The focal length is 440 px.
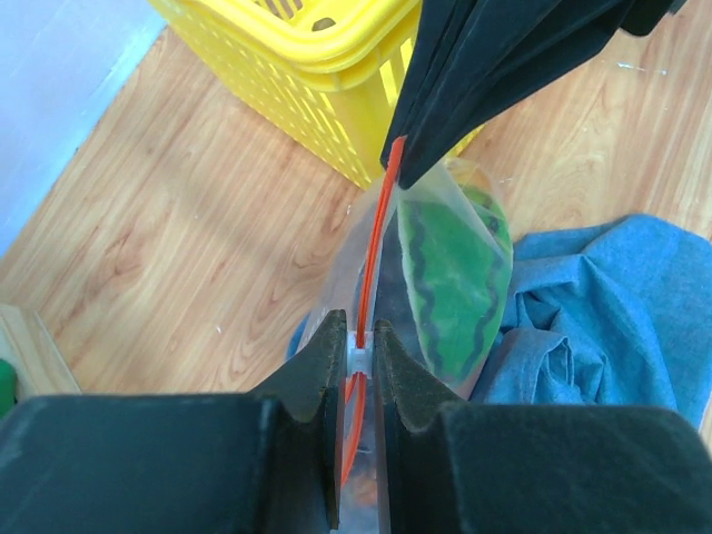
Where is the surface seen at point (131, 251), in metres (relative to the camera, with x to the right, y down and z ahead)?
(-0.243, -0.020, 0.453)

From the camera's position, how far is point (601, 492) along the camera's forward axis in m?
0.030

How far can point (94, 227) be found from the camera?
0.475 metres

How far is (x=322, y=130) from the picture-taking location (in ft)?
0.987

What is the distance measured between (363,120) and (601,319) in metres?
0.213

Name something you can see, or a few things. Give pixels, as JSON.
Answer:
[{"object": "fruit wedge", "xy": [451, 278]}]

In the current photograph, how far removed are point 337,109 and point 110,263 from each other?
1.160 feet

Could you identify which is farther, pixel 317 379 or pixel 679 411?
pixel 679 411

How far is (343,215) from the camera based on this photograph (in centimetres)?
41.2

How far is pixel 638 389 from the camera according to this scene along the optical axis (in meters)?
0.284

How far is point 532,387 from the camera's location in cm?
22.5

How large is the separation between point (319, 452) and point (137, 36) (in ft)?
2.067

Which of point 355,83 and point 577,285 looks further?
point 577,285

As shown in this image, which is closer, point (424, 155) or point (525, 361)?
point (424, 155)

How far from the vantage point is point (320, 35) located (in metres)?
0.165

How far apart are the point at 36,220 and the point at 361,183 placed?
15.55 inches

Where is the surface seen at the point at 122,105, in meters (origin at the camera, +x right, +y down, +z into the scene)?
(-0.292, -0.202, 0.523)

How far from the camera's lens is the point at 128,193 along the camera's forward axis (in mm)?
479
